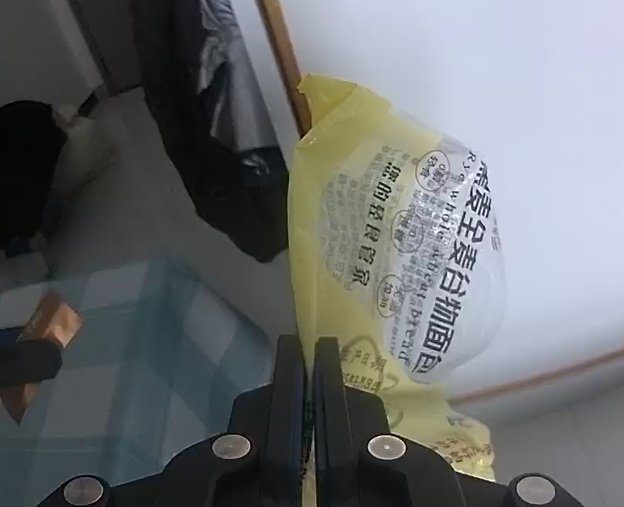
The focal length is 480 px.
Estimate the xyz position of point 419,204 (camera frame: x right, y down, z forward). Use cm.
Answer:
(3.1, -1.4, 13.4)

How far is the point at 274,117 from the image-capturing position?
0.310 meters

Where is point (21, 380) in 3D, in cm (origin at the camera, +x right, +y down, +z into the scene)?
(-12.3, 5.6, 17.3)

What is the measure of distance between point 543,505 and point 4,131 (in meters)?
1.516

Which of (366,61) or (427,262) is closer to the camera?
(427,262)

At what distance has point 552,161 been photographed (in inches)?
13.42

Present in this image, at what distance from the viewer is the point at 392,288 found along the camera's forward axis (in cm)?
13.1

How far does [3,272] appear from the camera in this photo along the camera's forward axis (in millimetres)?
1153

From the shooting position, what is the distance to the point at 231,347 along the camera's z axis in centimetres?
51.0

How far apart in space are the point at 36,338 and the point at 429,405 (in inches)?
6.46

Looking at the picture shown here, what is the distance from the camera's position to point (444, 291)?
0.135 m

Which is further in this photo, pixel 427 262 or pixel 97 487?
pixel 427 262

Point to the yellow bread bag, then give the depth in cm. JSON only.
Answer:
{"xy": [388, 262], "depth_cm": 13.2}

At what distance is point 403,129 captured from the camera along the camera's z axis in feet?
0.462

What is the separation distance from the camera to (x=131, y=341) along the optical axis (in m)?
0.391

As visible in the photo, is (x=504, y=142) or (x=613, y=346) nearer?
(x=504, y=142)

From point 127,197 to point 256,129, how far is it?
1213mm

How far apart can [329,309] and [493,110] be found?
9.80 inches
